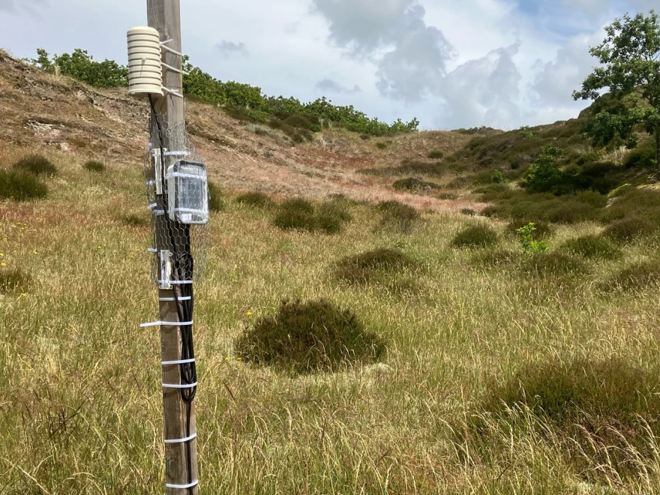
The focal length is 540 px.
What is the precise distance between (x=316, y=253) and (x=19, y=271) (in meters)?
5.42

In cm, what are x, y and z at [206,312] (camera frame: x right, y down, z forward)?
(-145, 78, 643)

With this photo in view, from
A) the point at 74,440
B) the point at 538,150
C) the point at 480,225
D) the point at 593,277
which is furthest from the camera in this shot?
the point at 538,150

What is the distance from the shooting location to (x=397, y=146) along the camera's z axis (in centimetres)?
4778

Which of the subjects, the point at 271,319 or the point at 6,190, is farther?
the point at 6,190

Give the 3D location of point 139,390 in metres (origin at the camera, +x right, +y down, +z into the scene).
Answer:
(-1.31, 0.99, 3.73)

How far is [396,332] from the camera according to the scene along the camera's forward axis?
18.8 ft

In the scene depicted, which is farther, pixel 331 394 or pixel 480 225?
pixel 480 225

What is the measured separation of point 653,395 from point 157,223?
3065 mm

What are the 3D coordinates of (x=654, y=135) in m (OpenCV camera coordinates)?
(13.44, -4.62, 21.79)

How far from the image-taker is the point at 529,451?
103 inches

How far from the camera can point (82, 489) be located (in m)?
2.22

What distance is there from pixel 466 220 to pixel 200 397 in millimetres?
14094

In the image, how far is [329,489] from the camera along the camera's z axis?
92.7 inches

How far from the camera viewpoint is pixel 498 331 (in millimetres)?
5554

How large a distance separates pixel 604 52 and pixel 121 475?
24.3 metres

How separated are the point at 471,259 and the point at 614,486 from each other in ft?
26.7

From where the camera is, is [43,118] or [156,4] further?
[43,118]

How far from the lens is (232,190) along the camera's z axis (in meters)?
18.2

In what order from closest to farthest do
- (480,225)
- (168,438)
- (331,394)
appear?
(168,438), (331,394), (480,225)

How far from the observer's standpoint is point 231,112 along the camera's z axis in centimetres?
3700

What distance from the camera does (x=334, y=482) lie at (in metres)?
2.42

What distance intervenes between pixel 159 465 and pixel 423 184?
29.9 meters
